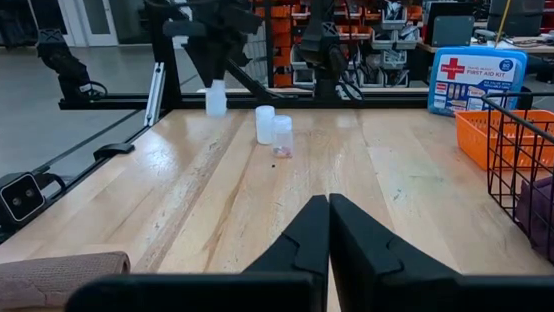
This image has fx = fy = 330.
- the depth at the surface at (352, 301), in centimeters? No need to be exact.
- 7 centimeters.
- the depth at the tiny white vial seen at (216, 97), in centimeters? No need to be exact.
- 57 centimeters.
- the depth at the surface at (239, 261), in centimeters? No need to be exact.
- 32 centimeters.
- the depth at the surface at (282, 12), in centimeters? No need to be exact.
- 271 centimeters.
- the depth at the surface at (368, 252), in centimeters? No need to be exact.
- 7 centimeters.
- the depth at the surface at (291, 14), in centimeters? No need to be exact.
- 258 centimeters.
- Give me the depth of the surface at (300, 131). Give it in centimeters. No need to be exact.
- Around 62 centimeters.
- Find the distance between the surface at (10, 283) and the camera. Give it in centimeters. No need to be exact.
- Somewhere near 27 centimeters.
